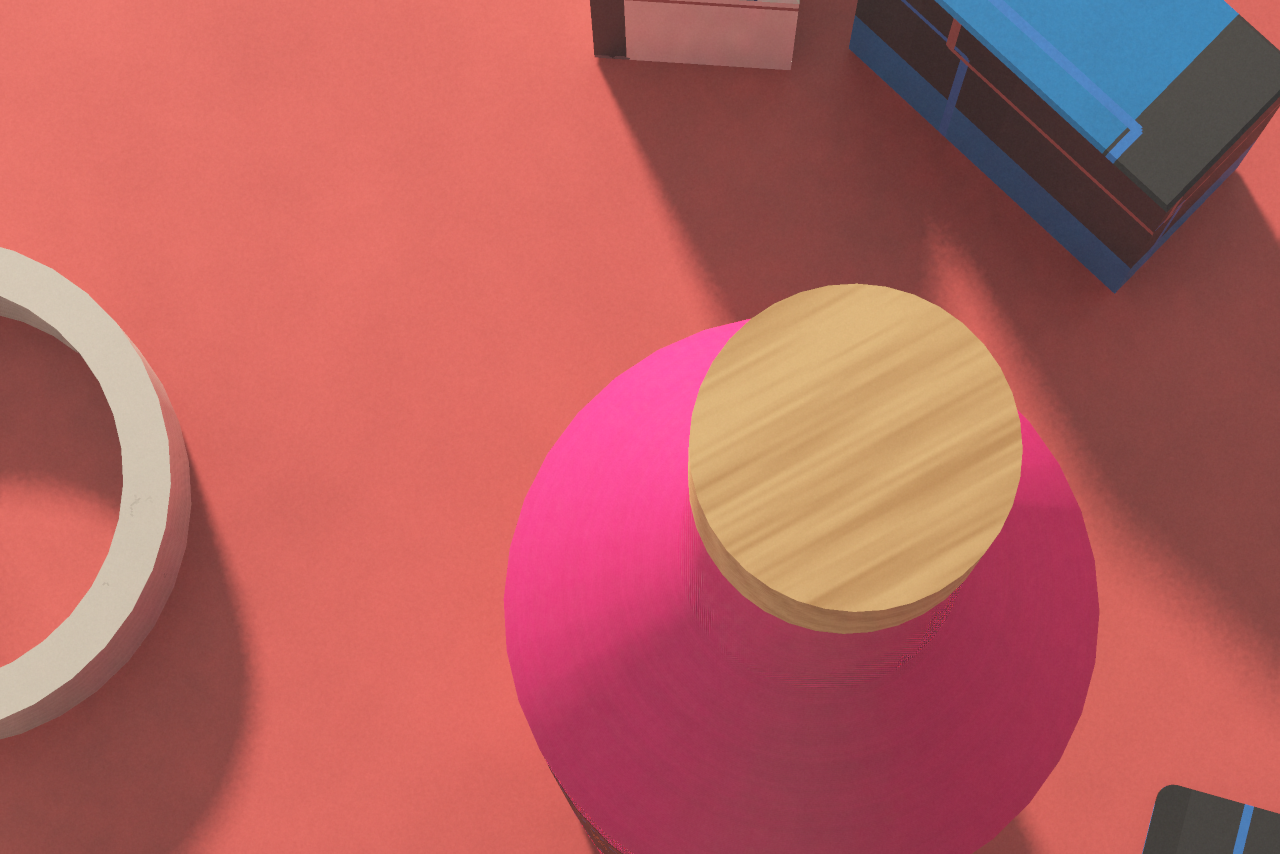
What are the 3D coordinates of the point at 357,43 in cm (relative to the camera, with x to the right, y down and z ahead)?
(-5.6, -7.6, 59.1)

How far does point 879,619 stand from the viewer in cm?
27.5

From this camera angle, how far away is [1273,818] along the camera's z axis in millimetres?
561

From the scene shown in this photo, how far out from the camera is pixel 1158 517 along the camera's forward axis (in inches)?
22.54

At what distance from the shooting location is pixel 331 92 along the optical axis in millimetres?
590

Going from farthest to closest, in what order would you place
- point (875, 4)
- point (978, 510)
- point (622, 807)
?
point (875, 4) > point (622, 807) > point (978, 510)

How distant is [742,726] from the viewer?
1.117ft

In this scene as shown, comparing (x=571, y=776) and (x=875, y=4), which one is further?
(x=875, y=4)

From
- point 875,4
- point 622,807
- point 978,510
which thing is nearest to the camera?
point 978,510

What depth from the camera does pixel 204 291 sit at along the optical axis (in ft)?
1.911

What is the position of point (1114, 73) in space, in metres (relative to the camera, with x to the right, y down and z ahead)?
(0.083, -0.062, 0.523)

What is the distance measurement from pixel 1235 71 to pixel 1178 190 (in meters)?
0.024

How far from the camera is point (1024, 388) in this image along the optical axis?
0.577 m

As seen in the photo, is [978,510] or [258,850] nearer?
[978,510]

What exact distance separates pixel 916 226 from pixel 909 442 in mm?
317

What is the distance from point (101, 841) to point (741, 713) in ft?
0.839

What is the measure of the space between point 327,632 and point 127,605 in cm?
4.2

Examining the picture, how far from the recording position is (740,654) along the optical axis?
32.3 centimetres

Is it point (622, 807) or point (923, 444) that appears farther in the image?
point (622, 807)

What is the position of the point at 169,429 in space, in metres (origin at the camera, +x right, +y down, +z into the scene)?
(-0.088, 0.000, 0.559)

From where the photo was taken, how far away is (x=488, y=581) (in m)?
0.572

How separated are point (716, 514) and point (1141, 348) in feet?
1.060

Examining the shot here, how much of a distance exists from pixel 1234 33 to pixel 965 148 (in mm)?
72
